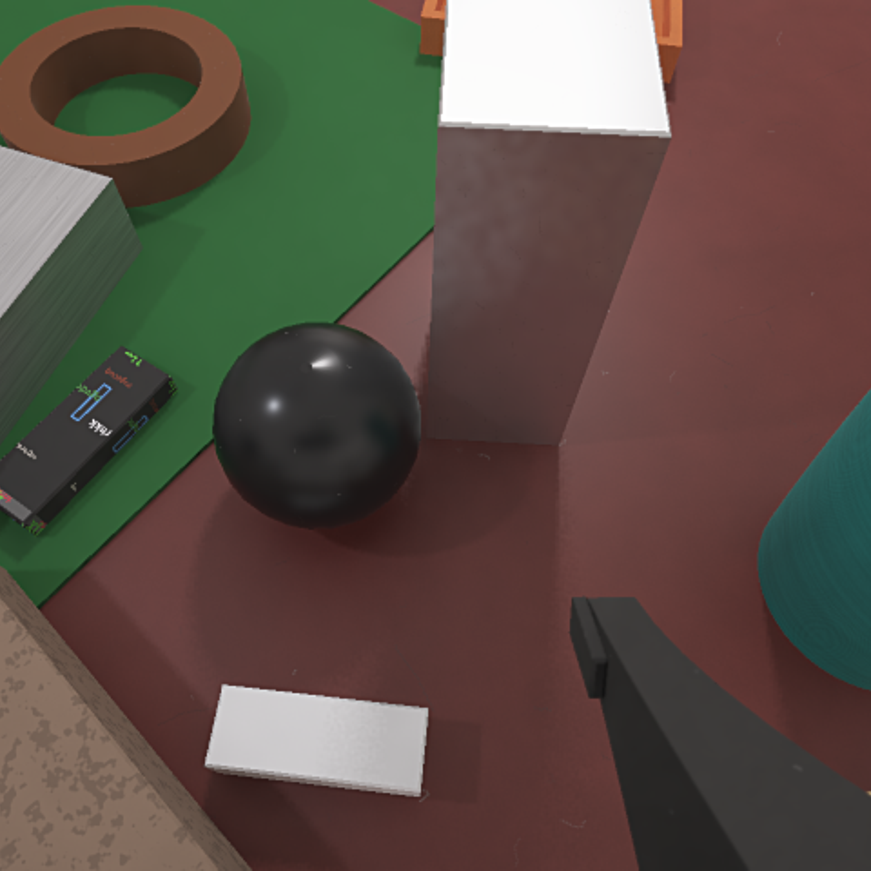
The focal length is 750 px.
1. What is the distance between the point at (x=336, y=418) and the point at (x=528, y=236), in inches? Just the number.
2.8
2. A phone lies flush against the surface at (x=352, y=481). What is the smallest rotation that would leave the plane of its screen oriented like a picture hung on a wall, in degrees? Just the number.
25
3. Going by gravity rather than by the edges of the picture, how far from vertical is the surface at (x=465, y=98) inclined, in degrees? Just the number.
90
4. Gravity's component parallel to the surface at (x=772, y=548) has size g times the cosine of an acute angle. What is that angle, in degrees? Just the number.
6
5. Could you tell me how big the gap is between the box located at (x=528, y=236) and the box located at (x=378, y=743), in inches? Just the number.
3.9
